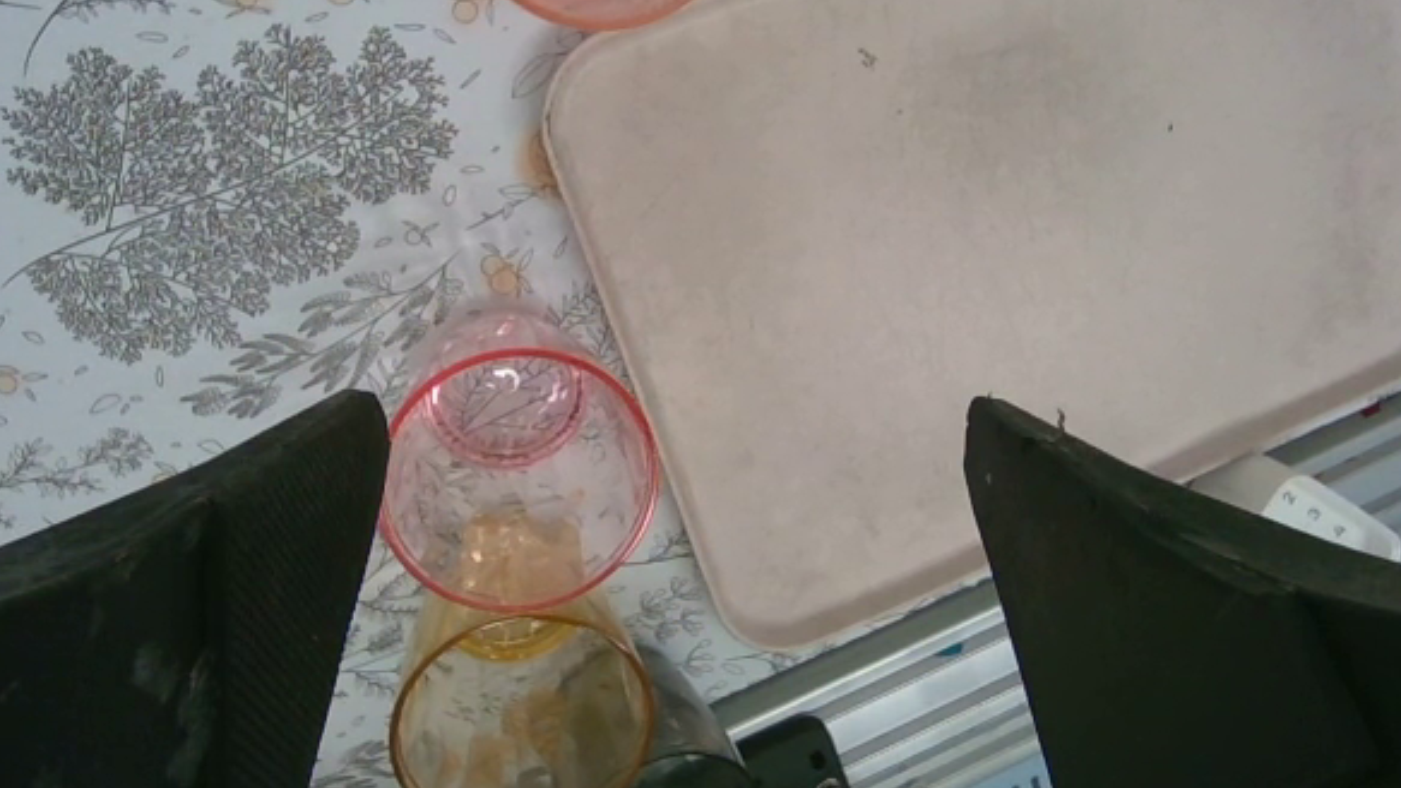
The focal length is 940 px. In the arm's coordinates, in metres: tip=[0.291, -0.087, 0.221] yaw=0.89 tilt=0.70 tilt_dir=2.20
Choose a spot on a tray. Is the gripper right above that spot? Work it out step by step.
Tray: at (1032, 126)
Where the gripper would land: (559, 235)
Offset right in the picture: about 0.192 m
Offset up in the picture: about 0.040 m
Picture right, in the arm's axes = (cos(yaw), sin(yaw)) = (cos(0.89), sin(0.89)) = (0.629, 0.777)
Picture up, in the arm's axes = (-sin(yaw), cos(yaw)) = (-0.777, 0.629)
Move = offset right * picture right + offset up * picture up = 0.192 * (0.629, 0.777) + 0.040 * (-0.777, 0.629) = (0.090, 0.174) m
Goal = tip + move = (0.291, -0.087) + (0.090, 0.174) = (0.381, 0.087) m
Length of the move = sqrt(0.090^2 + 0.174^2) = 0.196 m
Lined up (within 0.02 m)? 0.196 >= 0.02, so no
